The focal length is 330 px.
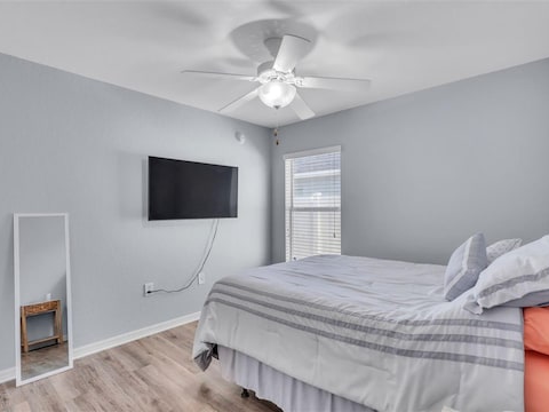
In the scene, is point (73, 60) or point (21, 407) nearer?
point (21, 407)

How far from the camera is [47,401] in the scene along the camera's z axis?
2270 mm

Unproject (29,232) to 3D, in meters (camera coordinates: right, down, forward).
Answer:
(-1.97, 0.22, 2.70)

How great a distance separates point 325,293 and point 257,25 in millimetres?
1754

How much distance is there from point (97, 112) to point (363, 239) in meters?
3.02

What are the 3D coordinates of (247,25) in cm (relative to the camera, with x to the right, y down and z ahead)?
(-17, -118, 214)

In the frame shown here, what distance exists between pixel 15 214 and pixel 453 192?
3.78m

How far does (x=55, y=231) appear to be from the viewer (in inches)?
111

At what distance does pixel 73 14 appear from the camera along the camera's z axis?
6.72ft

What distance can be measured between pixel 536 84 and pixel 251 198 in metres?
3.24

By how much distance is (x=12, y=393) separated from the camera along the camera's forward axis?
2401 mm

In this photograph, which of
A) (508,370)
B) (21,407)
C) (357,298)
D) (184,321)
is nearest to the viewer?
(508,370)

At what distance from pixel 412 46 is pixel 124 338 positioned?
11.8 feet

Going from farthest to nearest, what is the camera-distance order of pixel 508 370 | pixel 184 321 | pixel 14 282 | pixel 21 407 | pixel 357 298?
1. pixel 184 321
2. pixel 14 282
3. pixel 21 407
4. pixel 357 298
5. pixel 508 370

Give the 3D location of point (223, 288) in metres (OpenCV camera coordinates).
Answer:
(-0.35, 0.58, 2.29)

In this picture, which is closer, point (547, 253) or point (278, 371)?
point (547, 253)

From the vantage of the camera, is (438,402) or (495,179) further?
(495,179)

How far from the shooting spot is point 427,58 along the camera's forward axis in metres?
2.60

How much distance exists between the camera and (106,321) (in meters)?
3.13

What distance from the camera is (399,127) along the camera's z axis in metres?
3.44

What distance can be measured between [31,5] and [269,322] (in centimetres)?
232

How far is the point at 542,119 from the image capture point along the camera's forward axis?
8.52ft

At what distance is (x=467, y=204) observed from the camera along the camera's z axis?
299 cm
